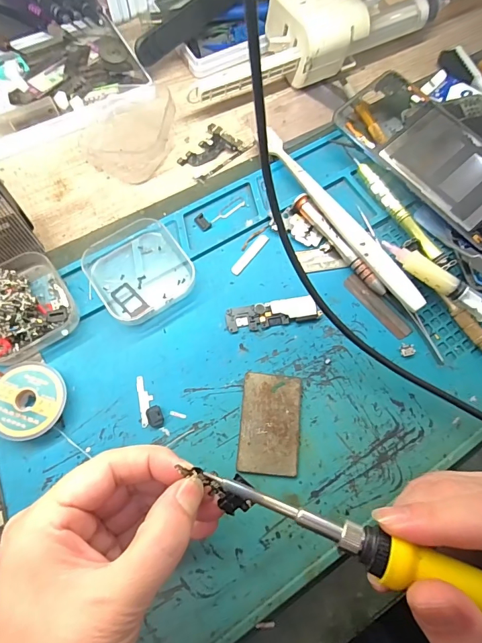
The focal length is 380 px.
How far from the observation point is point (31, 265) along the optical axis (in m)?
0.264

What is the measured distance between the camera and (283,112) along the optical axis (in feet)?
1.101

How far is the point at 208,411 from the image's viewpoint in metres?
0.243

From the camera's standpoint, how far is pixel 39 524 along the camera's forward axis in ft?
0.524

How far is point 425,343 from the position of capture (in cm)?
25.9

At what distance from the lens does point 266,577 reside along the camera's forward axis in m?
0.213

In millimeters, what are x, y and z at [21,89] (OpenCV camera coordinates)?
(-184, -194, 318)

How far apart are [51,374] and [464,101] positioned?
14.81 inches

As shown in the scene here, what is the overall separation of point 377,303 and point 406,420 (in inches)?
3.19

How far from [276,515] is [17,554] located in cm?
13.2

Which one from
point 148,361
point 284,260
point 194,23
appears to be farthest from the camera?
point 194,23

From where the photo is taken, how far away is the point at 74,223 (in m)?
0.290

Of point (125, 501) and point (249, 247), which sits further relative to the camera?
point (249, 247)

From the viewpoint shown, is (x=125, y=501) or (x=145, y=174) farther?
(x=145, y=174)

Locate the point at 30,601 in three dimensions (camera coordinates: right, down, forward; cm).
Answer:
(-8.1, 10.8, 14.7)

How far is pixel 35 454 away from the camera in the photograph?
22.9cm

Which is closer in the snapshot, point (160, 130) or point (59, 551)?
point (59, 551)

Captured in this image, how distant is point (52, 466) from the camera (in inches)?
8.98

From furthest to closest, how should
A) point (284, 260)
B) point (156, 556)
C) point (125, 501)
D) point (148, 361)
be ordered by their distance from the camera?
1. point (284, 260)
2. point (148, 361)
3. point (125, 501)
4. point (156, 556)

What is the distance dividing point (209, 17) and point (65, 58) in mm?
137

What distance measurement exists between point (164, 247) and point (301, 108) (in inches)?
7.26

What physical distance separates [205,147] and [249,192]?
0.203 ft

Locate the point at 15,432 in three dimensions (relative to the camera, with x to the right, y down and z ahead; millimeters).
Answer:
(-131, 65, 222)
